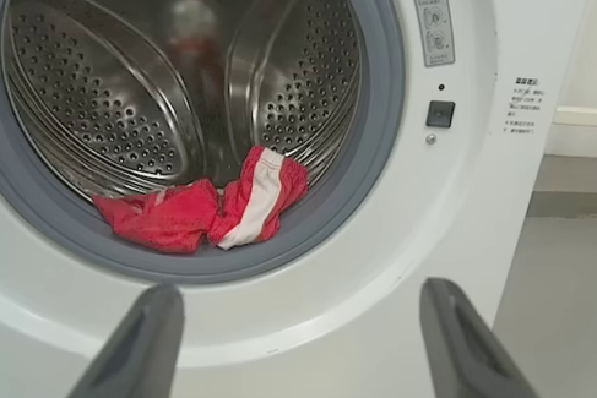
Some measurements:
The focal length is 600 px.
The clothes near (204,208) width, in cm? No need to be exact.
6 cm
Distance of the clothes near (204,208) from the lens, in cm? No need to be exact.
55 cm
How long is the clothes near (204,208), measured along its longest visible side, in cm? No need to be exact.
9 cm
